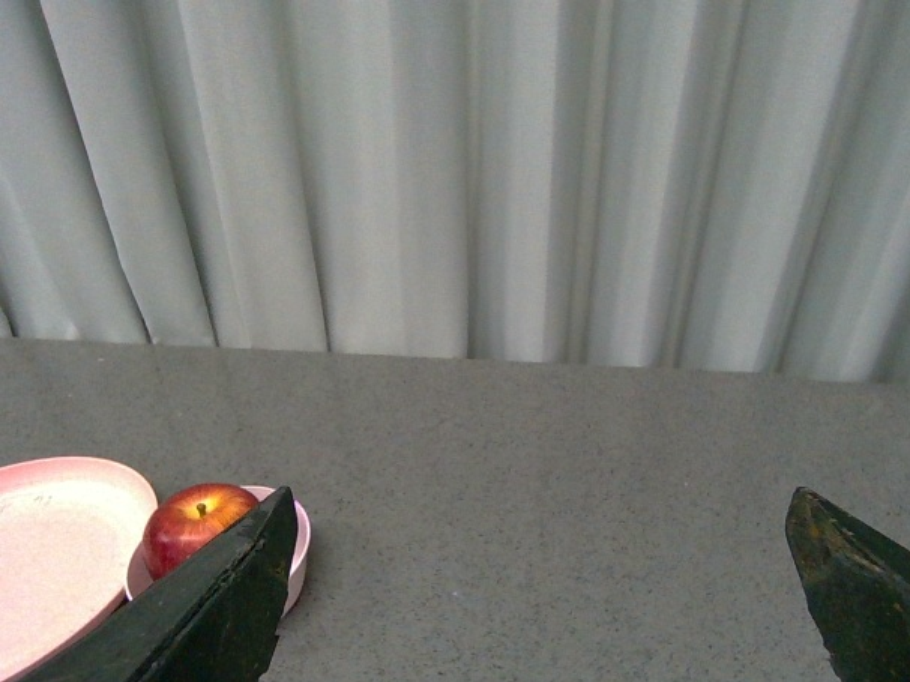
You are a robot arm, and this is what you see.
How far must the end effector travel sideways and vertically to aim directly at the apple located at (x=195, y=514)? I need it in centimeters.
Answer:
left by 18.7 / down by 19.6
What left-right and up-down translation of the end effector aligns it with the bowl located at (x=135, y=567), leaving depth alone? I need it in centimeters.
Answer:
left by 24.6 / down by 25.2
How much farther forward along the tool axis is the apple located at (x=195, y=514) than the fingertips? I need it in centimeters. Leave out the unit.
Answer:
20.0
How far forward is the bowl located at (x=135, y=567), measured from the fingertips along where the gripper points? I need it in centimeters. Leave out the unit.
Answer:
20.7
